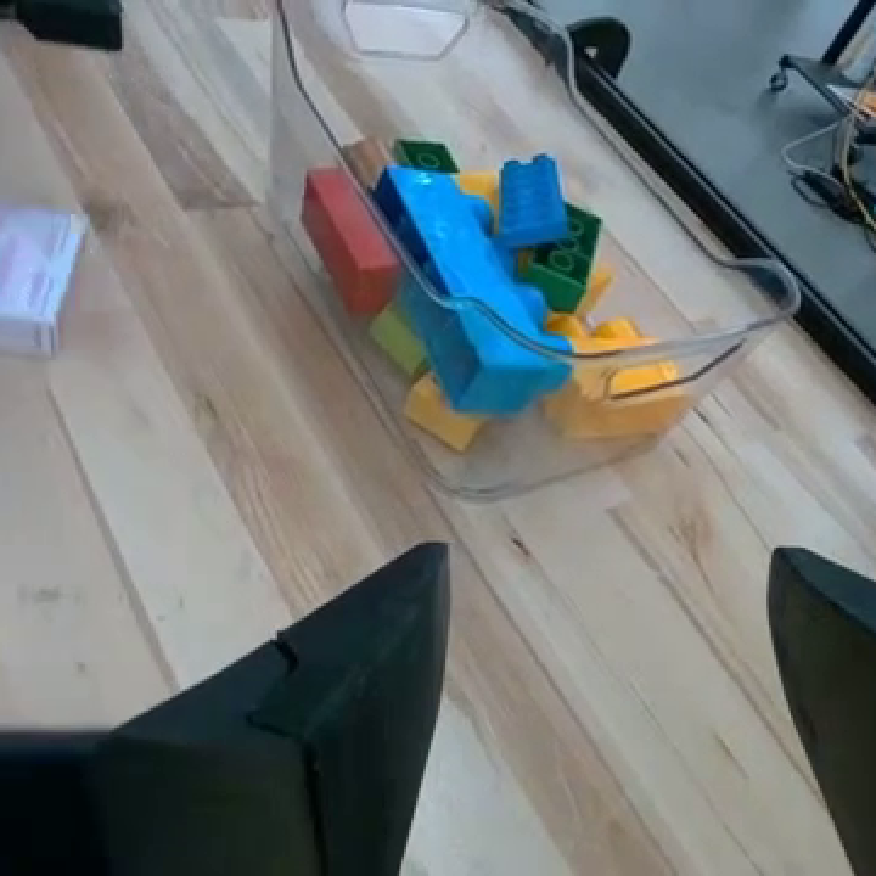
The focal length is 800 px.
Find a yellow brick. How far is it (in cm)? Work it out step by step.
Location: (453, 427)
Opposite edges: (411, 390), (472, 440)
Size in the image = √((472 - 411)² + (440 - 390)²) = 79 px
Real size ≈ 3.5 cm
Depth = focal length · real size / size in the image = 800 · 3.5 / 79 = 35.4 cm
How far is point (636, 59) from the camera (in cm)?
304.9
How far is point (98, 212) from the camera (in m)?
0.376
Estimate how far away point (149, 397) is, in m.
0.325
